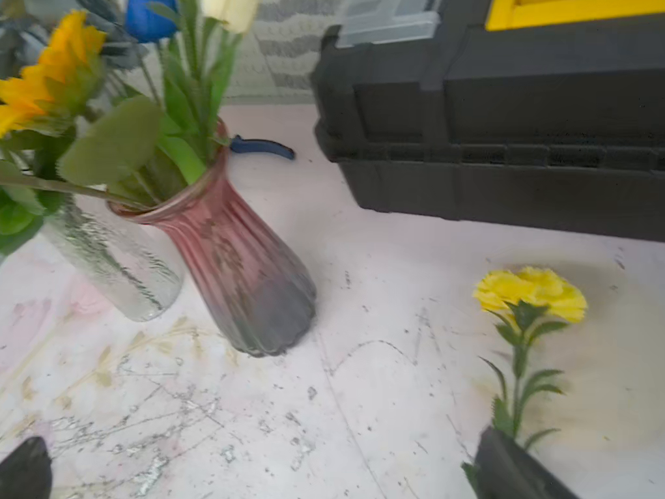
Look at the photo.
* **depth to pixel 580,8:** 12 in
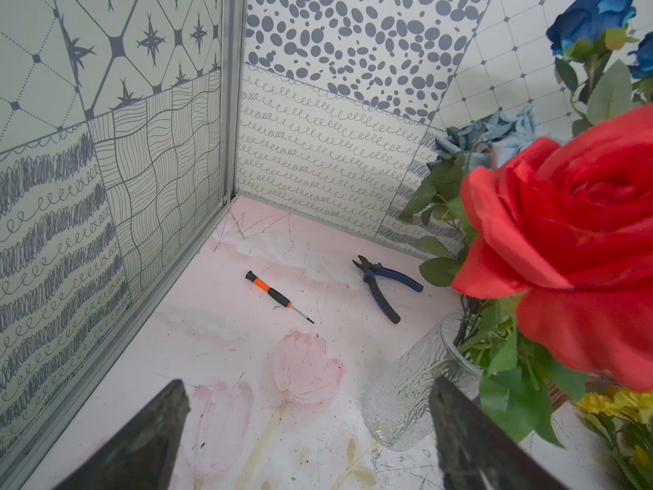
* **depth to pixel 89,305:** 14 in
